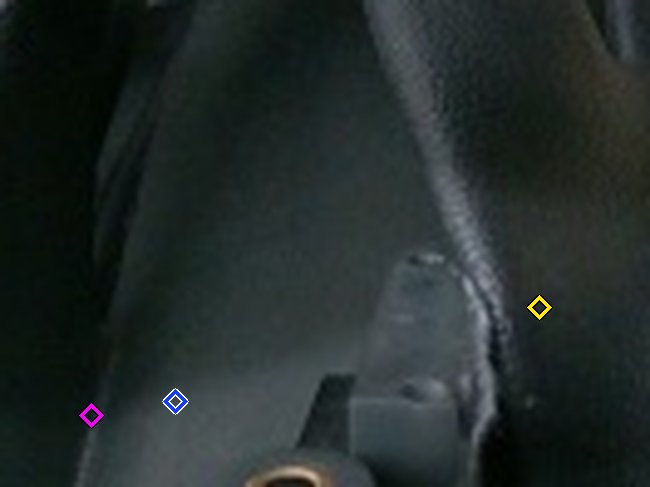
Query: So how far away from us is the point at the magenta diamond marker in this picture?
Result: It's about 0.179 meters away.
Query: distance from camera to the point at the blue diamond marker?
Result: I'd say 0.171 meters.
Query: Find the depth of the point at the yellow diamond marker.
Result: 0.086 meters from the camera.
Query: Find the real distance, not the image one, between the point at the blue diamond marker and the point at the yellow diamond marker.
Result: I'd say 0.096 meters.
